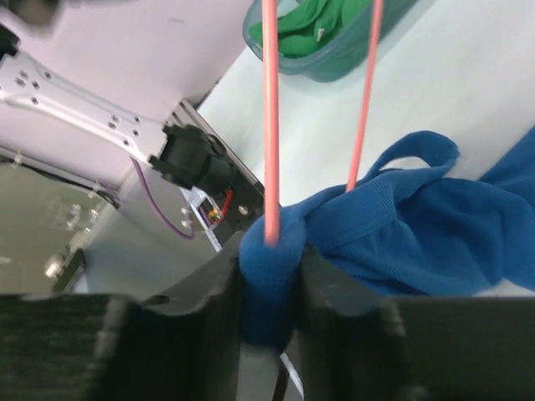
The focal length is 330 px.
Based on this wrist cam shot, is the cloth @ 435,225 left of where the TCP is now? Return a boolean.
false

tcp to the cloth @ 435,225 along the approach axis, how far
The cloth @ 435,225: 101 mm.

